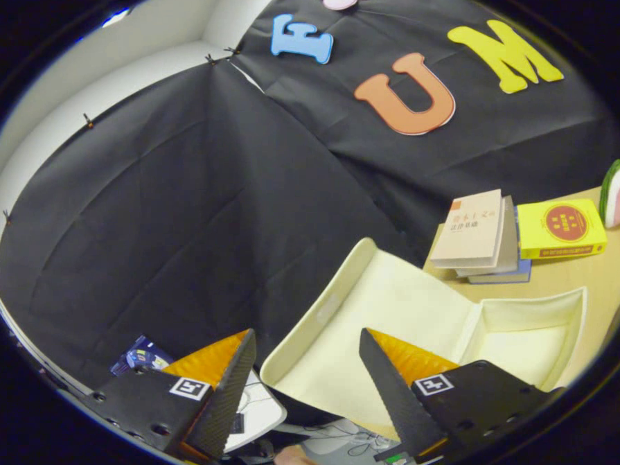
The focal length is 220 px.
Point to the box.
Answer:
[555, 308]

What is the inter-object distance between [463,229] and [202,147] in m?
1.004

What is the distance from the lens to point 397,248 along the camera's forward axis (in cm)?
102.1

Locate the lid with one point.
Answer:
(313, 312)

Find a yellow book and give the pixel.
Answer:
(561, 229)

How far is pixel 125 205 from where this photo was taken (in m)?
0.625

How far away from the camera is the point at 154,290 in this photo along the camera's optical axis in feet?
2.174

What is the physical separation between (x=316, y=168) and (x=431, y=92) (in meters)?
0.611

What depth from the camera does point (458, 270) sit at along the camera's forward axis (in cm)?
46.1

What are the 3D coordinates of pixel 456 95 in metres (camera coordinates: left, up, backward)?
(-0.489, 0.527, -0.478)

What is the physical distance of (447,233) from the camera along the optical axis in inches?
21.01

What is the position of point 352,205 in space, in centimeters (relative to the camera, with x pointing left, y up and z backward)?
(-18.9, 13.6, -96.6)

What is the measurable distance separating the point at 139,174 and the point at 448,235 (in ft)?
3.570

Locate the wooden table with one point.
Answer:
(611, 270)

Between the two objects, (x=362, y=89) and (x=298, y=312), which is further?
(x=298, y=312)

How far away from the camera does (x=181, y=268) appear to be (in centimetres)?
74.0

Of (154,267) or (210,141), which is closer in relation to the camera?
(154,267)

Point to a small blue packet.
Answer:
(141, 357)

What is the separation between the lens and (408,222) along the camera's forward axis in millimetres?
975

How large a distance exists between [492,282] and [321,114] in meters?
0.972

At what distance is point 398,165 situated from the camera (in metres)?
0.818
